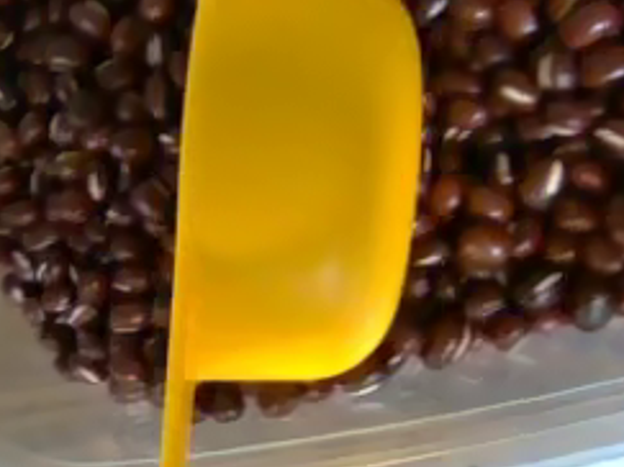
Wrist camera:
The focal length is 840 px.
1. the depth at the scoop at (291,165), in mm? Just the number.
105
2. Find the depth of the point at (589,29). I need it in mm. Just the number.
130
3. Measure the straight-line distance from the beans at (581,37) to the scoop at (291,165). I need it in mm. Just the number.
53
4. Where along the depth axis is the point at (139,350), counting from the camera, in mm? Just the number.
150
